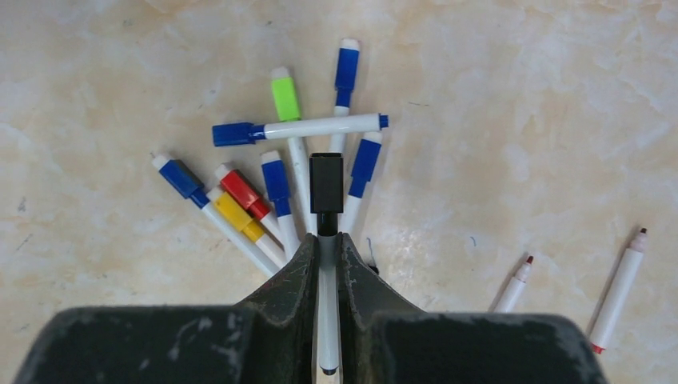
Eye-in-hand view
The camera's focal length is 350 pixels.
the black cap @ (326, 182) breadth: 12 mm
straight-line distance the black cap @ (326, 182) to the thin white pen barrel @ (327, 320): 54 mm
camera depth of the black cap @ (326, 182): 134 mm
